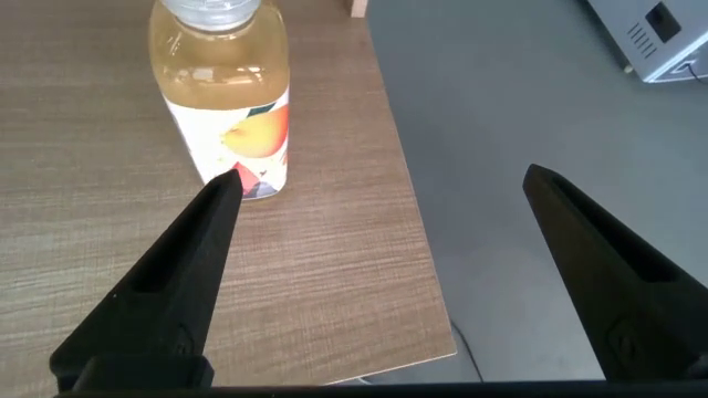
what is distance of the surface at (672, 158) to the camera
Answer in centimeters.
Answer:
About 144.5 centimeters.
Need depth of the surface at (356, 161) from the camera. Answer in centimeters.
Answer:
Roughly 31.1 centimeters from the viewpoint.
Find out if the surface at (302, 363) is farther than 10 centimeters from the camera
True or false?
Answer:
true
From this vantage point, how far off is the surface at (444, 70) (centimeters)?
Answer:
Its depth is about 143.0 centimeters.
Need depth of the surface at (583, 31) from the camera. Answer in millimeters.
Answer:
About 1700 millimeters from the camera.
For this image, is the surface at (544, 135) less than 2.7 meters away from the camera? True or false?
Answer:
true
